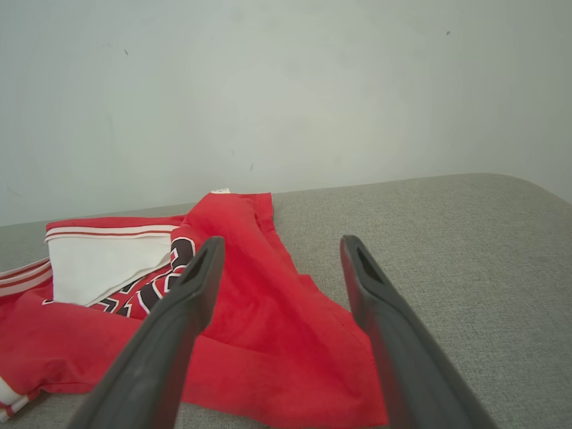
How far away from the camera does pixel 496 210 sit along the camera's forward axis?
1.076 ft

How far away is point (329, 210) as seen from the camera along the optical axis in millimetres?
372

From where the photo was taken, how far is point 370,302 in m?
0.080

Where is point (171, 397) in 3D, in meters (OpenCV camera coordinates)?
(-0.025, 0.040, 0.065)

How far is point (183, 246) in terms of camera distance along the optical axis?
0.266 meters

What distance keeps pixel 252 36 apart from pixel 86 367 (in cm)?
50.1

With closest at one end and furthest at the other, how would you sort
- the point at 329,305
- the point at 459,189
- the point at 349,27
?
the point at 329,305
the point at 459,189
the point at 349,27

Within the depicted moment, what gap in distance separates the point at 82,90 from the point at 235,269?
51.3 centimetres

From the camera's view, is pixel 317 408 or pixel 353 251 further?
pixel 317 408

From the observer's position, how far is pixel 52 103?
0.557 meters

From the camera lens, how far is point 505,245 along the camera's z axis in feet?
0.887

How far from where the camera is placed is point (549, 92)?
491mm

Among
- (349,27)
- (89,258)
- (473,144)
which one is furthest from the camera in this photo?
(473,144)

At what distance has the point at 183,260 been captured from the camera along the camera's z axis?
0.254 meters

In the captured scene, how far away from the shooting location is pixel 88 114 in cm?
56.4

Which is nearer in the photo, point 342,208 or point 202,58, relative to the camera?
point 342,208

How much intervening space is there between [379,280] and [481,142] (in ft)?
1.947

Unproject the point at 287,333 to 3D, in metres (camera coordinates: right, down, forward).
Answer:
(0.002, 0.085, 0.211)

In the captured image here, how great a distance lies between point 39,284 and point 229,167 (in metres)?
0.373

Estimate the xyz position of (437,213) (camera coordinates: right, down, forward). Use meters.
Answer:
(0.174, -0.001, 0.332)

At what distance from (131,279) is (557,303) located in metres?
0.360

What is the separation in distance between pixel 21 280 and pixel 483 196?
0.523 metres

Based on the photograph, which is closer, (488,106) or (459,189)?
(459,189)
